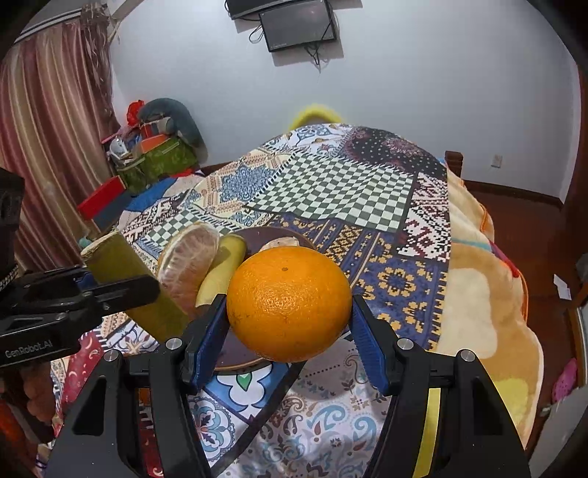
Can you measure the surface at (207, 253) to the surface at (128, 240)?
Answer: approx 31.2 centimetres
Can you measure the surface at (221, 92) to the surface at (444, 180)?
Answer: approx 148.4 centimetres
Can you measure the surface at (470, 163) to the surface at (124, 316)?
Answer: approx 176.4 centimetres
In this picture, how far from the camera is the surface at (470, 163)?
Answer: Around 106.7 centimetres.
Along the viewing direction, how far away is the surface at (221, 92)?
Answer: 125.8 centimetres, roughly.
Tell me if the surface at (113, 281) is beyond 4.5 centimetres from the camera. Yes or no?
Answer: yes
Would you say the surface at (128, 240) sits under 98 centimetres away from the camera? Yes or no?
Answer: yes
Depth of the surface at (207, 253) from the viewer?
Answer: Its depth is about 22.5 centimetres.
